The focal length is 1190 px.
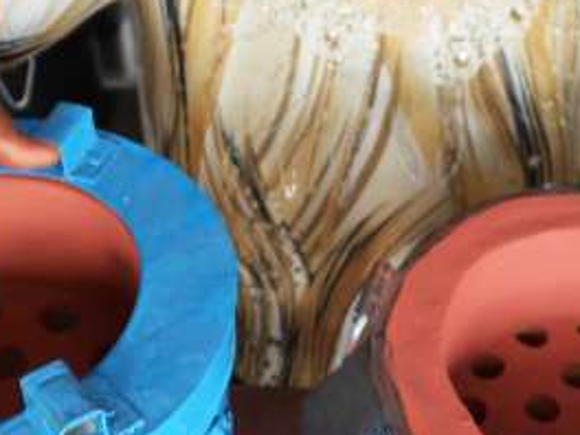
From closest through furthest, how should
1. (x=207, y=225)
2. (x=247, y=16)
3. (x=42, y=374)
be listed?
(x=42, y=374) < (x=207, y=225) < (x=247, y=16)

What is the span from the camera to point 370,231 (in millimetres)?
1376

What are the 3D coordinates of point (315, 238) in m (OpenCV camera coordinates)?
(0.03, 0.02, 1.38)

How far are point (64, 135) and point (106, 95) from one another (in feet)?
5.56

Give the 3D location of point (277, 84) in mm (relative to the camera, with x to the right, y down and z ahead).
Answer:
(-13, -146, 1299)

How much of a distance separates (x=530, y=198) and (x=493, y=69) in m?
0.49

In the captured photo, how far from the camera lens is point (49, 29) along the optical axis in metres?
1.22

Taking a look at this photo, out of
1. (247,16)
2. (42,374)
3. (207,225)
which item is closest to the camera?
(42,374)

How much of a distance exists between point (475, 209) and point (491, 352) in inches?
4.0

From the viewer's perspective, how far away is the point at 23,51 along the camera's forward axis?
1212 millimetres

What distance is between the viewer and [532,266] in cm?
82

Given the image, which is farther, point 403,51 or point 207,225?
point 403,51

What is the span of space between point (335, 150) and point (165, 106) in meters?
0.21

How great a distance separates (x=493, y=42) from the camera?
129 cm

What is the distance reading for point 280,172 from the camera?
135cm

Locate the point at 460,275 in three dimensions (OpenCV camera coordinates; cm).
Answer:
(11, 4, 78)

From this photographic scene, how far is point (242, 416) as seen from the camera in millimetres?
1017

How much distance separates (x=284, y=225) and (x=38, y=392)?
2.54 ft

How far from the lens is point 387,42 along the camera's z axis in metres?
1.28

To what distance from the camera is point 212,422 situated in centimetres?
71

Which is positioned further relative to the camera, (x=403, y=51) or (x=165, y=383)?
(x=403, y=51)

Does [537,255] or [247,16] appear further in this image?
[247,16]

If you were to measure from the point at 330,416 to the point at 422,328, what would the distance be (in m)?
0.08
